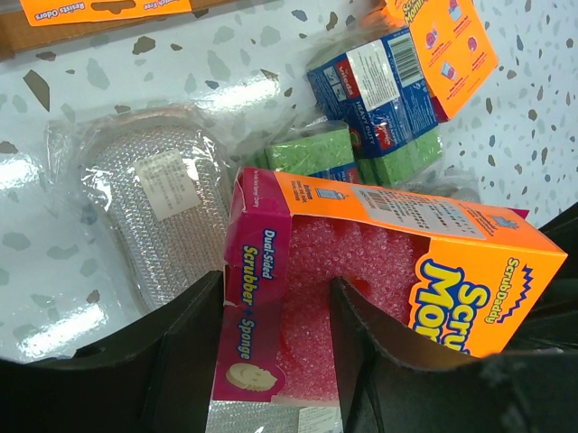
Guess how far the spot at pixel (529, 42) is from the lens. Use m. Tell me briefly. Around 0.477 meters.
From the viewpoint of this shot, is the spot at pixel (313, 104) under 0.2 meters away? no
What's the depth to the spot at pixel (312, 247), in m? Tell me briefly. Somewhere near 0.129 meters.
